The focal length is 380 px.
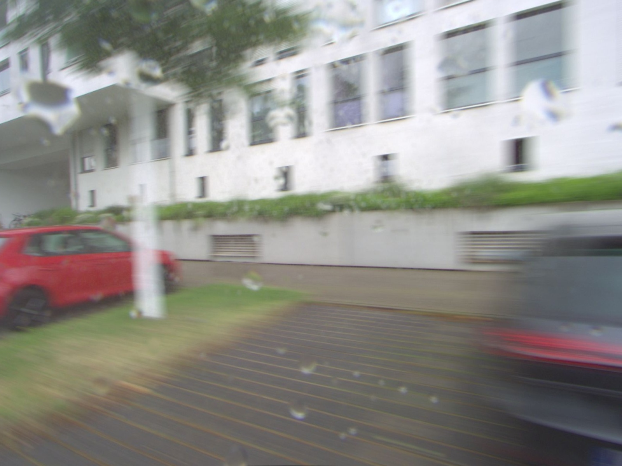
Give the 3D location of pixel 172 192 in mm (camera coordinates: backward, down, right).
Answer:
(-17345, -1813, -6391)

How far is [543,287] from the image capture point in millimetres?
1950

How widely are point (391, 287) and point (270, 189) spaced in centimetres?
856

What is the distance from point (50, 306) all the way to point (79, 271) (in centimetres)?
65

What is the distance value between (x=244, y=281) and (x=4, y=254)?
14.8 feet

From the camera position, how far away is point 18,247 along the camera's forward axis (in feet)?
17.6

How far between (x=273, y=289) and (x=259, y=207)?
4727 millimetres

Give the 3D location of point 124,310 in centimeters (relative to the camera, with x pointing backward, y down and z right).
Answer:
(-560, 113, -283)

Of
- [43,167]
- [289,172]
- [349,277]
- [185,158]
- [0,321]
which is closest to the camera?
[0,321]

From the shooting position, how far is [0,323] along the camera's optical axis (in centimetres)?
580

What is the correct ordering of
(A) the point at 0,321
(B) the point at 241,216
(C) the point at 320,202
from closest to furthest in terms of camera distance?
(A) the point at 0,321, (C) the point at 320,202, (B) the point at 241,216

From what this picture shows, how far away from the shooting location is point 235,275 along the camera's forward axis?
9476 millimetres

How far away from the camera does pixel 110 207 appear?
52.4 feet

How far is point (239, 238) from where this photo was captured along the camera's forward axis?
39.5ft

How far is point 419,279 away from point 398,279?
473 mm

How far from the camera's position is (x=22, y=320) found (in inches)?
205

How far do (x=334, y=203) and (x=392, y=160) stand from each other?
142 inches

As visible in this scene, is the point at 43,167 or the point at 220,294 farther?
the point at 43,167

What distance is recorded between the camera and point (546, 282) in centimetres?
200

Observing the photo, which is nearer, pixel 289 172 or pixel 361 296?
pixel 361 296

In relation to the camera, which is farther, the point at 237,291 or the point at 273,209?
the point at 273,209

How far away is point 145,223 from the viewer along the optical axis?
5.08m

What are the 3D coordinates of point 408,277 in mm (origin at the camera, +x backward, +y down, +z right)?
(-8471, 936, 2125)
